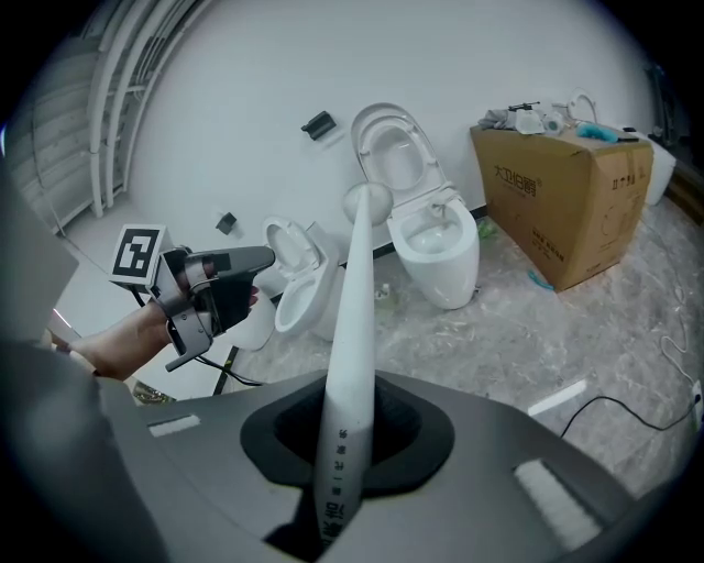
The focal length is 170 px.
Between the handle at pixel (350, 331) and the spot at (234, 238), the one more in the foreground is the handle at pixel (350, 331).
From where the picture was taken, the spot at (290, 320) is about 38 inches away.
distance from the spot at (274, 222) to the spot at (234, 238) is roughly 31 inches
